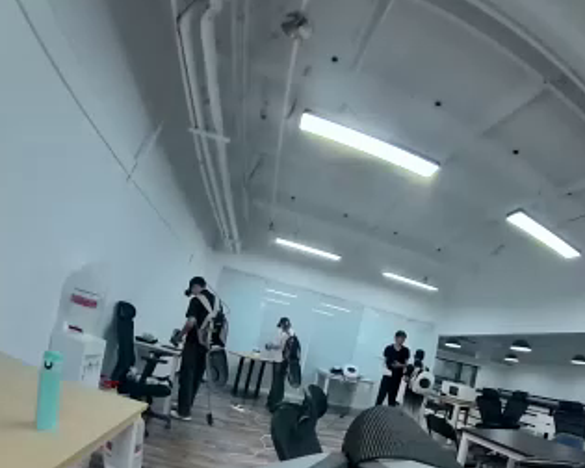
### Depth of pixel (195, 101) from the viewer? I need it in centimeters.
293.4

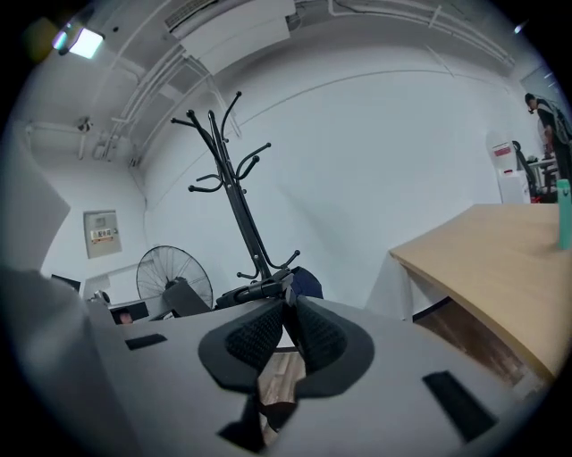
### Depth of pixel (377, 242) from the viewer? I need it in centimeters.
86.1

